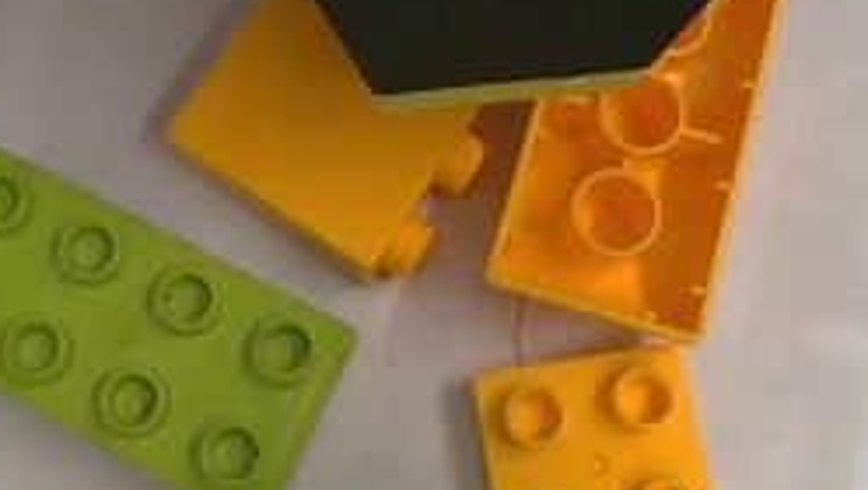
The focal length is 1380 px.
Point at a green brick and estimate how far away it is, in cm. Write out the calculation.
Pixel: (50, 295)
Edges: (73, 430), (172, 237)
Size in pixels = √((172 - 73)² + (430 - 237)²) = 217 px
Real size ≈ 3.1 cm
Depth = focal length × real size / size in pixels = 1380 × 3.1 / 217 = 19.7 cm
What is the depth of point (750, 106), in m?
0.20
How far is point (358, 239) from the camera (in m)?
0.21
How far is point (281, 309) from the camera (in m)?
0.20
